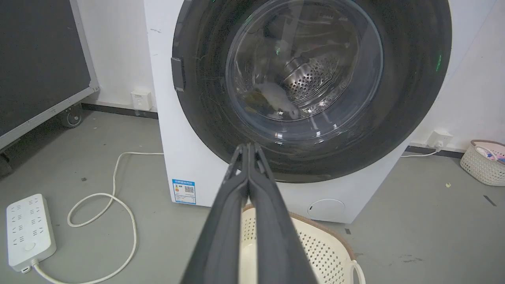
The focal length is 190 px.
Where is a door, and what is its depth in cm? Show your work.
Pixel: (410, 90)
Endpoints: (177, 91), (438, 91)
Span in the image = 438 - 177 = 261 px
True span ≈ 48.4 cm
Depth = focal length * true span / span in the image = 190 * 48.4 / 261 = 35.2 cm
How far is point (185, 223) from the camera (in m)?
0.610
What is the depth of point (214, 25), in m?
0.335
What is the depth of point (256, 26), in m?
0.358
